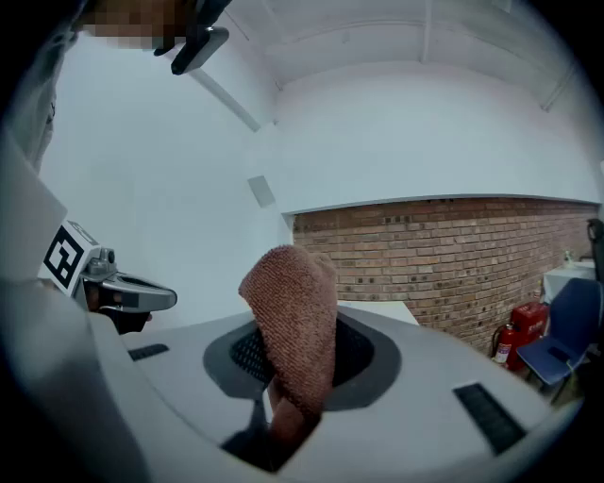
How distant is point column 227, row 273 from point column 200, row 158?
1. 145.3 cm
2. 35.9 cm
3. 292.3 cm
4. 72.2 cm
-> 4
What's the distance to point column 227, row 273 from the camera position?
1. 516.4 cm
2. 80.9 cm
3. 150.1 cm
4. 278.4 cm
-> 2
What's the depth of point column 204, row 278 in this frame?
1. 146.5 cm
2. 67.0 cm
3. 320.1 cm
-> 2
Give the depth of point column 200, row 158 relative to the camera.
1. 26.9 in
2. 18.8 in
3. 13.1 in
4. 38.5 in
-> 1
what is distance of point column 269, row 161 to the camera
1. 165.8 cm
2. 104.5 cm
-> 2
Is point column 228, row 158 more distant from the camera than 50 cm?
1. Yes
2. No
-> 1
